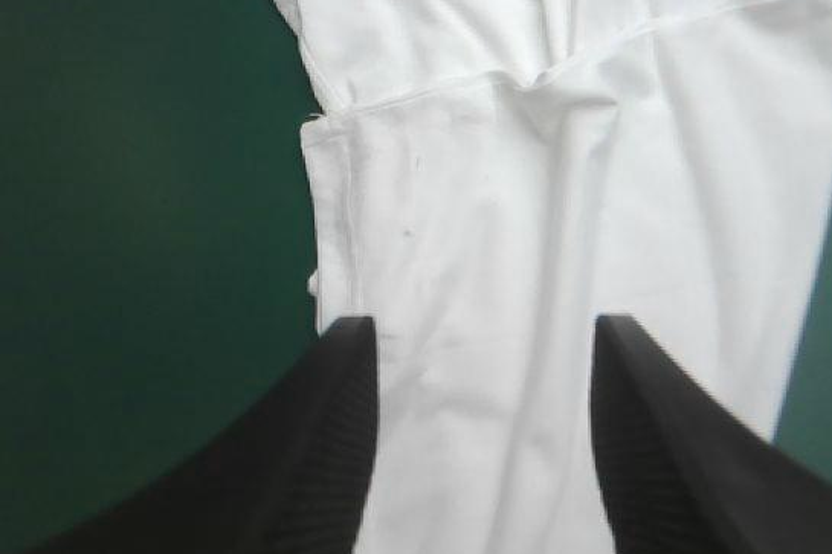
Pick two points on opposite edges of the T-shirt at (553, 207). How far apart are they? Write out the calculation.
Physical span ≈ 24.6 cm
Endpoints: (315, 207), (829, 207)
Span in pixels = 829 − 315 = 514 px
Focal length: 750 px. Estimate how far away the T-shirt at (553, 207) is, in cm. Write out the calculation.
Distance from the camera = focal length × physical span / span in pixels = 750 × 24.6 / 514 = 35.9 cm
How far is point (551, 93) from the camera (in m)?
0.37
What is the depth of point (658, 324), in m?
0.35
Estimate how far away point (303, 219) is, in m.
0.38
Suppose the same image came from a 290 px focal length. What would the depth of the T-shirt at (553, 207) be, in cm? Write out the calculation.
Distance from the camera = focal length × physical span / span in pixels = 290 × 24.6 / 514 = 13.9 cm
